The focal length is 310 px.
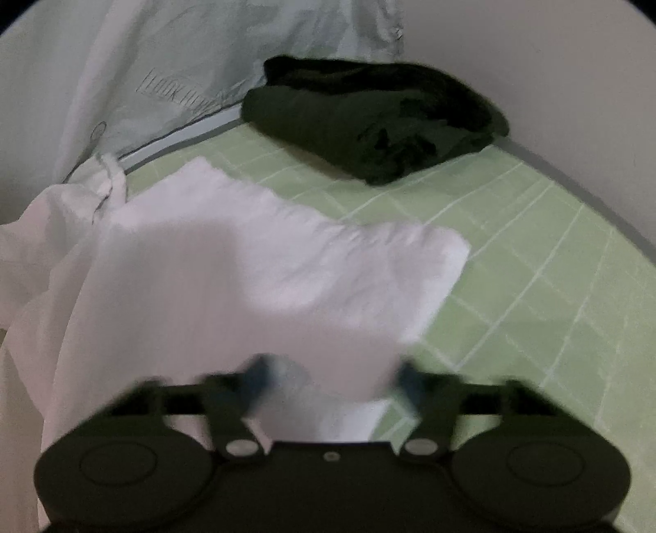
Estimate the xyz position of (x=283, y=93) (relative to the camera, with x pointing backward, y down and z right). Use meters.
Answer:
(-0.302, -0.225, -0.059)

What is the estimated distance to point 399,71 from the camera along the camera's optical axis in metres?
0.248

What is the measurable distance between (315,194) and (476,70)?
305 mm

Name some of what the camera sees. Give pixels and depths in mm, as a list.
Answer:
- green gridded mat (533, 254): 205 mm

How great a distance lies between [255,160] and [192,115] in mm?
134

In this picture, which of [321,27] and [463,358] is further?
[321,27]

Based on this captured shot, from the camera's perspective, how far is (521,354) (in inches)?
6.24

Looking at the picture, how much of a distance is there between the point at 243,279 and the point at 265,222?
59 mm

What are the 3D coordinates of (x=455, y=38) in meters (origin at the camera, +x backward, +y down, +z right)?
(-0.296, -0.346, 0.169)

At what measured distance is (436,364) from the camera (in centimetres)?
16.3

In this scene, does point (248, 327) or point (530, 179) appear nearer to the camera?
point (248, 327)

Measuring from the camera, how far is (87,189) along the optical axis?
286mm

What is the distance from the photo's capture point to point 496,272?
0.199m

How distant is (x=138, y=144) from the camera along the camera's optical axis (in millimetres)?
305

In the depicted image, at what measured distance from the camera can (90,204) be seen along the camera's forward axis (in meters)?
0.298

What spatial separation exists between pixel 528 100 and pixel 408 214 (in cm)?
25.9

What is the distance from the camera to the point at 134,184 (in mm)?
321

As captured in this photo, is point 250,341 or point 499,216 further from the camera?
point 499,216
